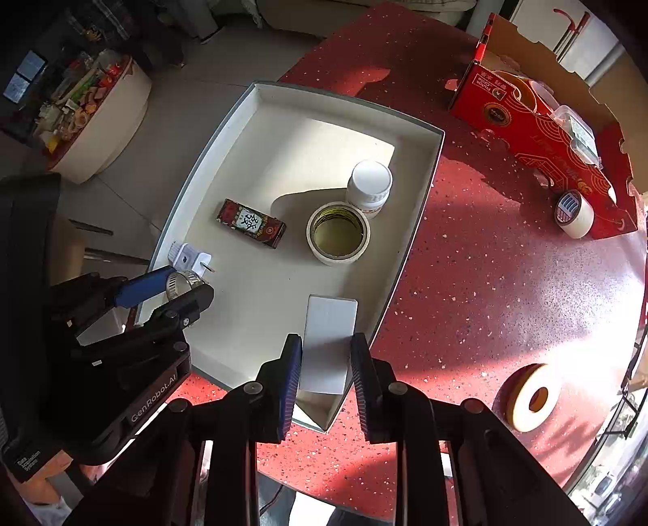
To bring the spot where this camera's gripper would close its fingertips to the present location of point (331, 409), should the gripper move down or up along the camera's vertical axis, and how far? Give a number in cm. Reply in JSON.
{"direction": "down", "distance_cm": 8.0}

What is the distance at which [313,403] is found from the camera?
0.207 meters

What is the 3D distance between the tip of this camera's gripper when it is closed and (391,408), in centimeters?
6.2

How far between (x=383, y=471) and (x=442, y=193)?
29.5 centimetres

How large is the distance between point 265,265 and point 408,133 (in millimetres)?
187

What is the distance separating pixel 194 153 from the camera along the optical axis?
0.847 m

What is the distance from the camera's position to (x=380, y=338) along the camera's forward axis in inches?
8.40

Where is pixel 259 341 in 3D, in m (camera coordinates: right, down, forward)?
(-0.060, 0.059, 0.215)

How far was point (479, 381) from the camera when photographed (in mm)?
202

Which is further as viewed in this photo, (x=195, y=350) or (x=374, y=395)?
(x=195, y=350)

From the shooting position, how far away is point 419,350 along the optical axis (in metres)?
0.210

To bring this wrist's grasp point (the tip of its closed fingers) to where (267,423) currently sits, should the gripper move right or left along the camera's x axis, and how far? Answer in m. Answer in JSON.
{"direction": "left", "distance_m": 0.019}

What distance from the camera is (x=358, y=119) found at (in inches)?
8.50

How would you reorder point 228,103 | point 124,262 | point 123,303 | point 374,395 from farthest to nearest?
point 228,103 > point 124,262 > point 123,303 > point 374,395

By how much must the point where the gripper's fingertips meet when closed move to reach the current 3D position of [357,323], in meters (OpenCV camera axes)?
(0.026, 0.004, 0.080)

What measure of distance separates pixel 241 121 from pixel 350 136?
122 millimetres

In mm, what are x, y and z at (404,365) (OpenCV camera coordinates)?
(71, 82, 210)

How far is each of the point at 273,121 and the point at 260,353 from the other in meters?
0.241

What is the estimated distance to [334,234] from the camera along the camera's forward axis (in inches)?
8.51

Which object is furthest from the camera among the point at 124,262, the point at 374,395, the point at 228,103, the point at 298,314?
the point at 228,103

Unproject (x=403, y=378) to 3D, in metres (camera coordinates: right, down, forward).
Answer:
(0.071, 0.094, 0.209)

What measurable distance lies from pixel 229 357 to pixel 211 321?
38mm

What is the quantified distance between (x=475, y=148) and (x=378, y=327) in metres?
0.228

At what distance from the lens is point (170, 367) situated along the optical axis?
90 millimetres

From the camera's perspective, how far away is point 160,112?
0.891 metres

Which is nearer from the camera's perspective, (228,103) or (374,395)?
(374,395)

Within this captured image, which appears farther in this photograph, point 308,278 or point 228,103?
point 228,103
